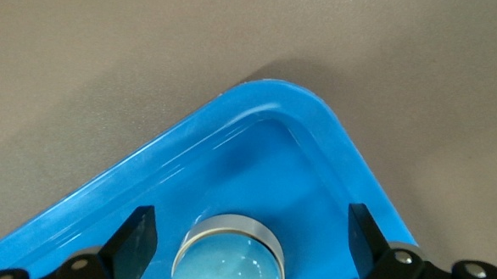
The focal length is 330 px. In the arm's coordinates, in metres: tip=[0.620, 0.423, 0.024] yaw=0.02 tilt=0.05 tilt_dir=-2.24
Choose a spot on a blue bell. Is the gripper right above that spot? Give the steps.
Blue bell: pixel (228, 259)
Where the gripper would land: (255, 189)
Offset right in the image ≈ -0.011 m
Offset up in the image ≈ -0.021 m
Image right, in the arm's axes = (cos(yaw), sin(yaw)) = (cos(0.02), sin(0.02)) = (1.000, 0.020)
Image up, in the arm's axes = (-sin(yaw), cos(yaw)) = (-0.020, 1.000)
Move = offset right × image right + offset up × image up = -0.011 × (1.000, 0.020) + (-0.021) × (-0.020, 1.000) = (-0.011, -0.021) m
New position = tip + move = (0.620, 0.423) + (-0.011, -0.021) = (0.609, 0.402) m
Length of the move = √((-0.011)² + (-0.021)²) = 0.024 m
Lined up (within 0.02 m)? 0.024 ≥ 0.02, so no
